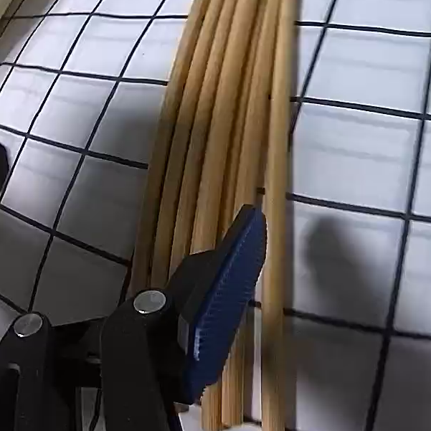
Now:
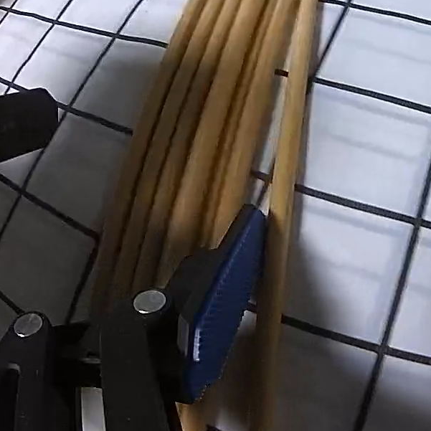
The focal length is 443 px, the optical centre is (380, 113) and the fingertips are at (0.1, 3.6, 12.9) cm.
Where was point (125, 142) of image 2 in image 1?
[143, 176]
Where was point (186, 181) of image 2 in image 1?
[200, 203]
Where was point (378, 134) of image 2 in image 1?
[364, 141]
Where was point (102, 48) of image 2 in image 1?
[108, 92]
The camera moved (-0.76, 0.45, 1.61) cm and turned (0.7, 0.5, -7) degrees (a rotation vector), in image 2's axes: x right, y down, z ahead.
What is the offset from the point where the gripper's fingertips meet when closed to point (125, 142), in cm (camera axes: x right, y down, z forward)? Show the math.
In image 1: (143, 176)
Lens distortion: significant, but it mostly cancels in the depth
With the camera's turn undone = (143, 176) rotated by (-0.7, -0.5, 7) degrees = (131, 152)
Parallax in y = 152 - 142 = 10 px
Pixels from centre = 152 - 113 = 39 px
Depth = (focal length × move down - pixels from centre × move ahead) / parallax = (443 × 0.45 - 39 × 1.61) / 10 = (199.35 - 62.79) / 10 = 136.56 / 10 = 13.7 cm
Right of the camera ≈ -9.0 cm
Down from the camera ≈ 1.0 cm
Offset = (right, down, depth) - fingertips = (-9.0, 1.0, 13.7) - (0.1, 3.6, 12.9) = (-9.1, -2.6, 0.8) cm
Would the fingertips close on that exact spot? no
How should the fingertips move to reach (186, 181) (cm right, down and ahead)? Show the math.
In image 1: (200, 203)
Lens distortion: too large to triangulate
Estimated depth ≈ 12.8 cm
Right of the camera ≈ -6.1 cm
Down from the camera ≈ 2.1 cm
Offset = (right, down, depth) - fingertips = (-6.1, 2.1, 12.8) - (0.1, 3.6, 12.9) = (-6.2, -1.5, -0.1) cm
Would the fingertips close on that exact spot? no
